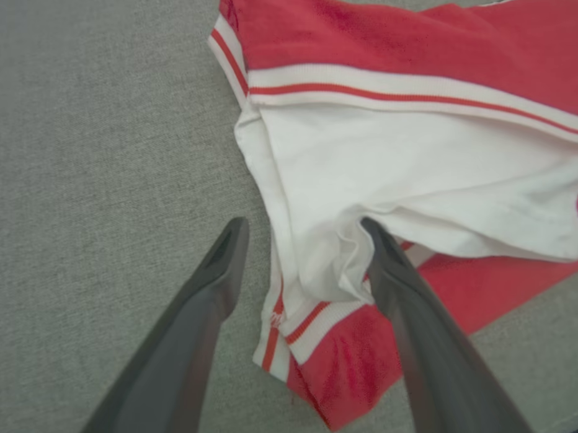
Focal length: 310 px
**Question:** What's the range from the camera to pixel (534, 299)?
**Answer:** ~0.136 meters

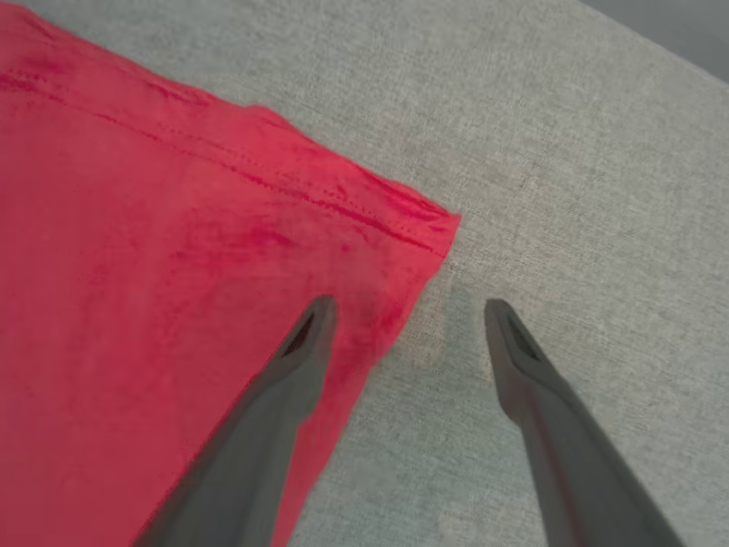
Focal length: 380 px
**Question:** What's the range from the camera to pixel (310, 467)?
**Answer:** ~0.135 meters

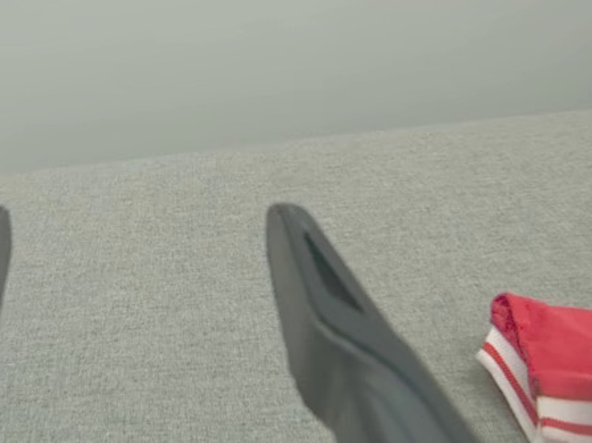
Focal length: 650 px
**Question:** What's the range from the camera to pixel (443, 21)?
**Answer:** ~0.709 meters

